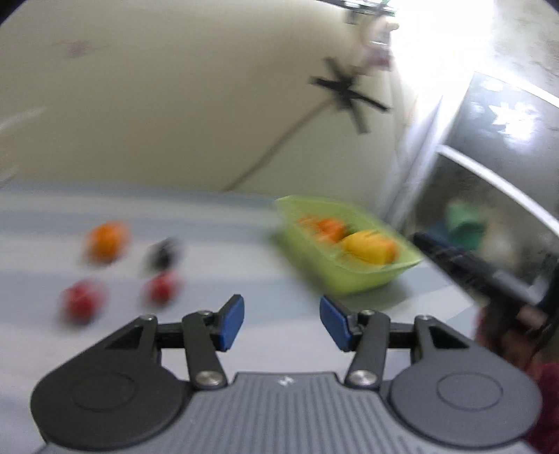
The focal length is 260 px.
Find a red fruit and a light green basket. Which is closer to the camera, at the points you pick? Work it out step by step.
Red fruit: at (84, 300), depth ~ 13.9 cm
Light green basket: at (344, 273), depth ~ 25.7 cm
Comparison: 13.9 < 25.7
Answer: red fruit
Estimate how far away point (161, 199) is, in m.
0.345
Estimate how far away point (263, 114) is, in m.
0.413
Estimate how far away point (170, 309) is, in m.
0.188
